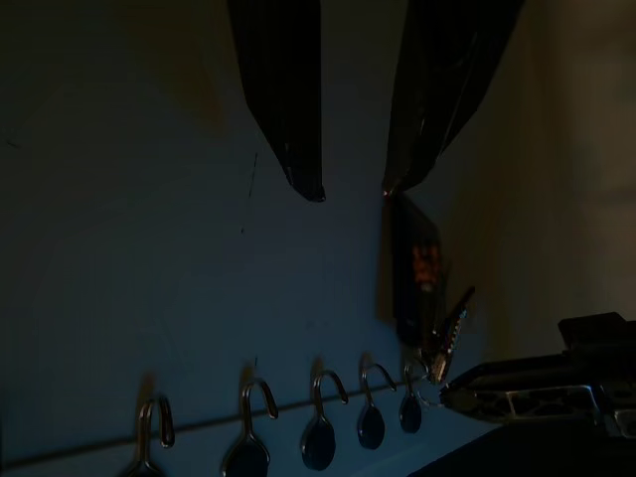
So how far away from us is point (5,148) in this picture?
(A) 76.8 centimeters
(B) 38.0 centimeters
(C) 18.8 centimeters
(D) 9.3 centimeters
D

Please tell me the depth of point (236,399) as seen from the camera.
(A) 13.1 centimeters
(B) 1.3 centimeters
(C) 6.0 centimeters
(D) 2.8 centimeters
A

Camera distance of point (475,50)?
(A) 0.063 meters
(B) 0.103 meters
A

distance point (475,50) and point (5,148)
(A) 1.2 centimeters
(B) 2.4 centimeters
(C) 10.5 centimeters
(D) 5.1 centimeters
C

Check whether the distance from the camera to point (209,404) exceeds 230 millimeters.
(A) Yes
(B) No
B

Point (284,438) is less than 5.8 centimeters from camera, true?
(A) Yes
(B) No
B

